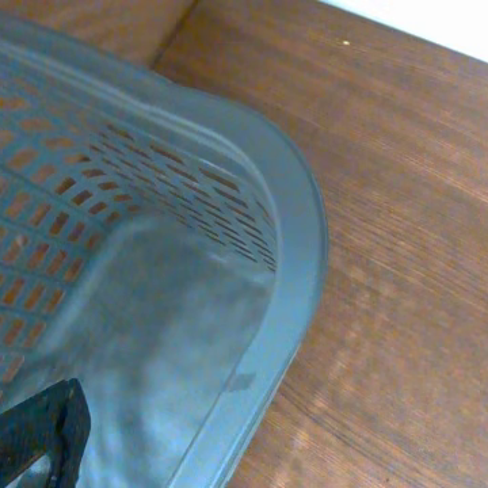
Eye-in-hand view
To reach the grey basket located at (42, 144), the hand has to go left.
